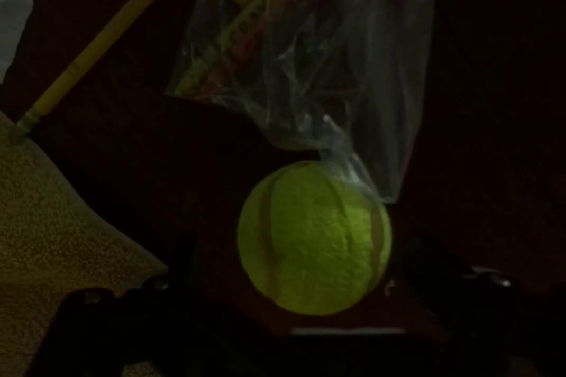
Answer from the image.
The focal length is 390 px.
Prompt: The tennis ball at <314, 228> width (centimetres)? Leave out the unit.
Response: 5.9

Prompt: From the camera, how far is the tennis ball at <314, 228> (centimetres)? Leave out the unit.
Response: 13.8

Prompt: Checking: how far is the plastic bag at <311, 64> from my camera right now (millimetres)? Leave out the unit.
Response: 125

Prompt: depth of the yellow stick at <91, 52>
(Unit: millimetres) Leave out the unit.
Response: 168

